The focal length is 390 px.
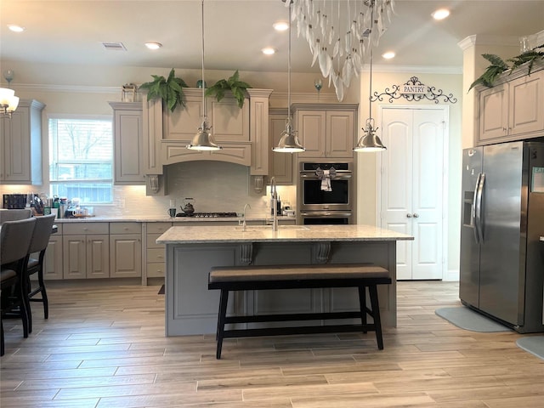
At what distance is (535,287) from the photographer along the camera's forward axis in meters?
3.46

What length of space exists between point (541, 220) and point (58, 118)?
5.98 m

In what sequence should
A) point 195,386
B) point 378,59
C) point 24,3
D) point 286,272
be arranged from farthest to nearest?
point 378,59
point 24,3
point 286,272
point 195,386

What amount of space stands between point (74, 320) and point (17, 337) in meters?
0.52

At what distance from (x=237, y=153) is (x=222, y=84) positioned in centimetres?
95

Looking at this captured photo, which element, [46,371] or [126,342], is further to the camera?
[126,342]

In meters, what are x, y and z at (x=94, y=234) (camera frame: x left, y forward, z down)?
(2.33, 5.12, 0.40)

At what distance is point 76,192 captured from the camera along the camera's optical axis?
5668 mm

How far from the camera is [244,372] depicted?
2740mm

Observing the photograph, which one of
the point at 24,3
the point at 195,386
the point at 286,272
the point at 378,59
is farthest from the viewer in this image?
the point at 378,59

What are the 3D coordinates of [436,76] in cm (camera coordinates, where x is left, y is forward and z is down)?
(-232, 549, -180)

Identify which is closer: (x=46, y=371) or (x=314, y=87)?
(x=46, y=371)

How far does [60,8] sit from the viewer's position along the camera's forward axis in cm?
376

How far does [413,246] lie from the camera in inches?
217

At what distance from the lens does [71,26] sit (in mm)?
4168

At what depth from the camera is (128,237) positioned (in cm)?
520

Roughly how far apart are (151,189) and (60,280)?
1681mm

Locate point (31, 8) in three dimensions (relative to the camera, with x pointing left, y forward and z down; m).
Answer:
(2.29, 3.72, -1.87)

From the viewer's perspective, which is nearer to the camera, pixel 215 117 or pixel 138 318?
pixel 138 318

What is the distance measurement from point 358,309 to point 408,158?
271cm

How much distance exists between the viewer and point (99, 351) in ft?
10.1

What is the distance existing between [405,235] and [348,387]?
1405 millimetres

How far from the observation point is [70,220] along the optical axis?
16.6 feet
